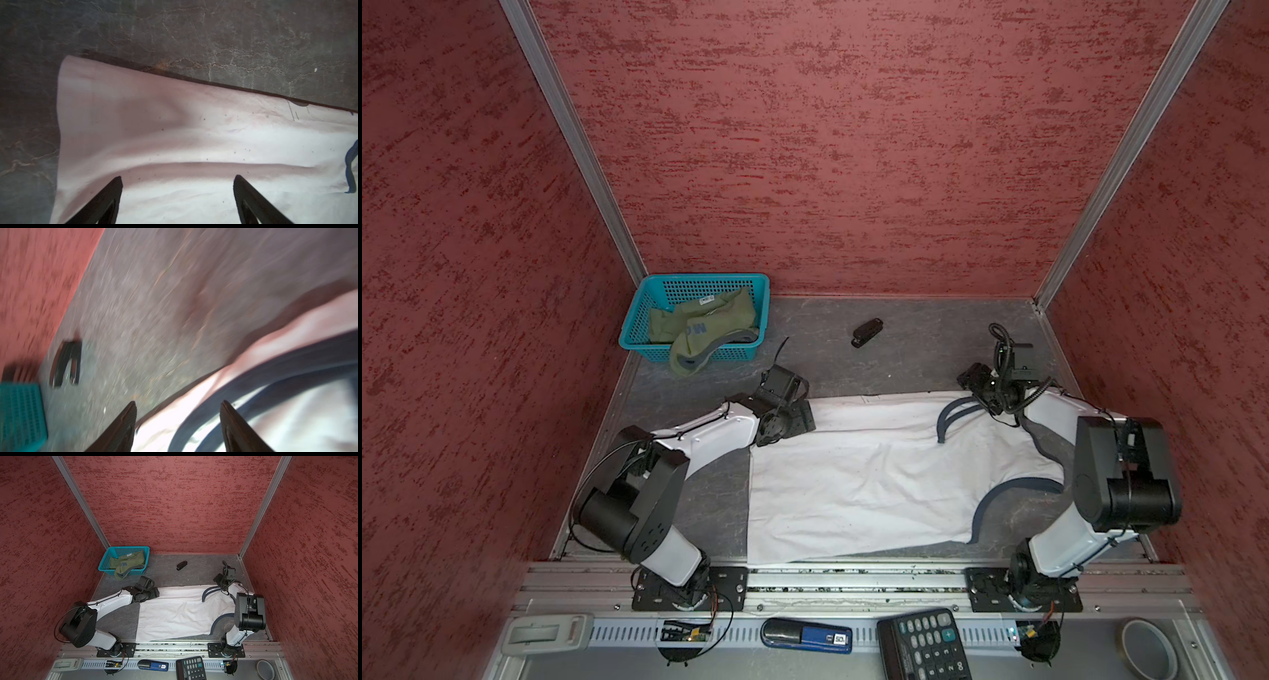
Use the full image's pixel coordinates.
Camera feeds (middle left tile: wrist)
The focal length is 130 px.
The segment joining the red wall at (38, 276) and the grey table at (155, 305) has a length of 0.307 m.
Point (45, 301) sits 0.330 m from the camera.
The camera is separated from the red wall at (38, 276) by 0.281 m.
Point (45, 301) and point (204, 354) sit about 0.433 m from each other.
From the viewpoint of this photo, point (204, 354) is 0.145 m away.
